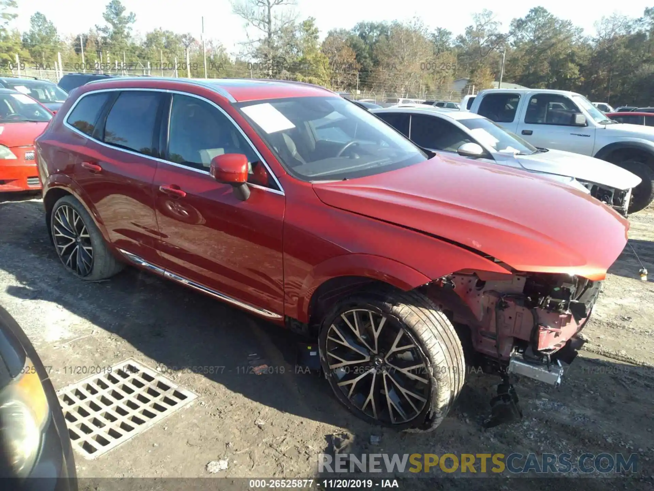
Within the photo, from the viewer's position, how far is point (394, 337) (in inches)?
103

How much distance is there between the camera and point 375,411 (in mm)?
2756

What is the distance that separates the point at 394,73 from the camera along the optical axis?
48.5 meters

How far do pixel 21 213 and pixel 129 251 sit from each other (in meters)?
3.79

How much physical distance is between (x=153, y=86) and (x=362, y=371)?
2.71 m

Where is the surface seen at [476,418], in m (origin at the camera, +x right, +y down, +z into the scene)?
(0.90, 1.04, 2.85)

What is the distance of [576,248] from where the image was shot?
2.34 meters

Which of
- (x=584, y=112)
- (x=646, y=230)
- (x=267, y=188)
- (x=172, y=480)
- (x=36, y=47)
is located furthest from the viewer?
(x=36, y=47)

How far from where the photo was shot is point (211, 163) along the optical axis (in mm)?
2852

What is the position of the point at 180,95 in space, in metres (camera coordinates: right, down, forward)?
(-1.08, -1.11, 3.49)

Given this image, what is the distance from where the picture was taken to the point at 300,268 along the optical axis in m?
2.79

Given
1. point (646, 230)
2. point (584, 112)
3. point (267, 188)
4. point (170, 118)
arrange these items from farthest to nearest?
point (584, 112), point (646, 230), point (170, 118), point (267, 188)

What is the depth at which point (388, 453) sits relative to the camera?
2.60m

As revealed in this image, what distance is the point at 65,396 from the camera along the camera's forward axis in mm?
3018

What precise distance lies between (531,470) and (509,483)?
169 mm

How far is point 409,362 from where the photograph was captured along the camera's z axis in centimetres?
259

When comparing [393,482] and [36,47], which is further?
[36,47]

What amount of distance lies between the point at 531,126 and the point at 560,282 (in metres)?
7.45

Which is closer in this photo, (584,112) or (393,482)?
(393,482)

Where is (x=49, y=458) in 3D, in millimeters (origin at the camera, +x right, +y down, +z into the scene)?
(-998, 766, 1696)

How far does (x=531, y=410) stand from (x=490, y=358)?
1.64 ft

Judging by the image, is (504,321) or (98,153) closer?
(504,321)

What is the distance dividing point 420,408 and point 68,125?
13.0 feet
